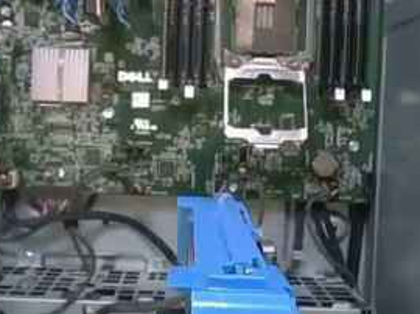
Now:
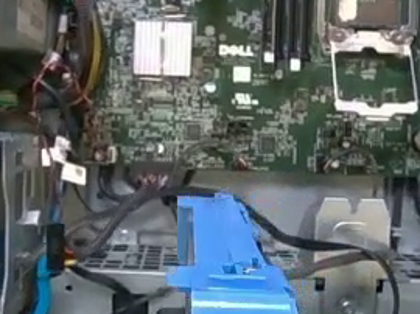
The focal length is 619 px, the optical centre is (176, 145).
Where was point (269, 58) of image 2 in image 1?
[163, 85]
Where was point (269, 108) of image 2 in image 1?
[168, 133]
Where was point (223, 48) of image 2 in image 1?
[122, 75]
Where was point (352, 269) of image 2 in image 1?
hidden
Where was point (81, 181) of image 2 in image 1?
out of view
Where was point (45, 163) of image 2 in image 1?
out of view
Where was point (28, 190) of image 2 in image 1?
out of view
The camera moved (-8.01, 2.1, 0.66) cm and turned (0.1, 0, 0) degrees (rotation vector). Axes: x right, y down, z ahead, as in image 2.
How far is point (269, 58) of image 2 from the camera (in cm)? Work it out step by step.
Same point in image 1: (163, 85)
Lens distortion: small
With the camera's turn undone = (163, 85) rotated by (-0.1, 0, 0) degrees = (163, 86)
Parallax in x = 163 - 269 = -106 px
Pixels from centre = 163 - 176 = -13 px
Depth = (focal length * move right - pixels from centre * move ahead) / parallax = (619 * (-8.01) - (-13) * 0.66) / (-106) = (-4958.19 - (-8.58)) / (-106) = -4949.61 / (-106) = 46.7 cm
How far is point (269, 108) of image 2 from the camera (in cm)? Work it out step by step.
Same point in image 1: (168, 133)
Lens distortion: small
With the camera's turn undone = (168, 133) rotated by (-0.1, 0, 0) degrees = (168, 134)
Parallax in x = 168 - 269 = -101 px
Pixels from centre = 168 - 176 = -8 px
Depth = (focal length * move right - pixels from centre * move ahead) / parallax = (619 * (-8.01) - (-8) * 0.66) / (-101) = (-4958.19 - (-5.28)) / (-101) = -4952.91 / (-101) = 49.0 cm
